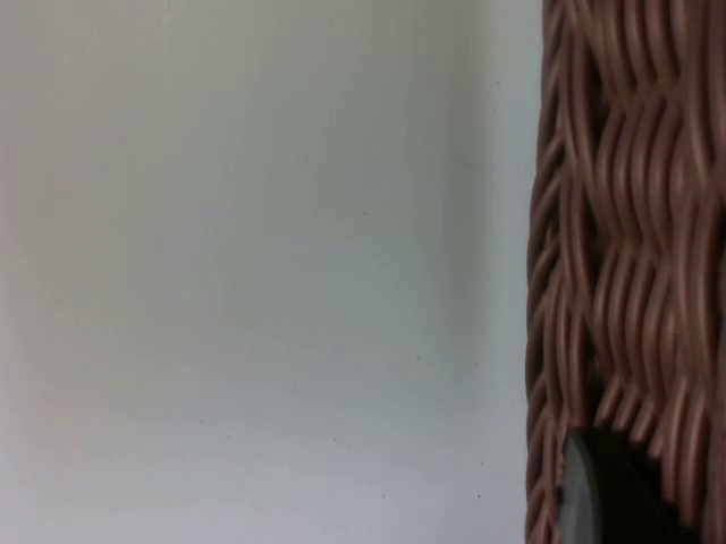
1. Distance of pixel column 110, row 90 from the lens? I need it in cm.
Approx. 26.5 centimeters.
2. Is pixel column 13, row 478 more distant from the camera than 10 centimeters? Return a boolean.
True
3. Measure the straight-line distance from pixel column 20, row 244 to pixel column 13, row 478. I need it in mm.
Approx. 88 millimeters.
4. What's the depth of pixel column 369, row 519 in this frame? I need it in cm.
Approx. 33.5 centimeters.
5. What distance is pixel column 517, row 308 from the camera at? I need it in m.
Approx. 0.363 meters.
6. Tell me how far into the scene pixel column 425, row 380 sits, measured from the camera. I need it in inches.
Approx. 13.5 inches.
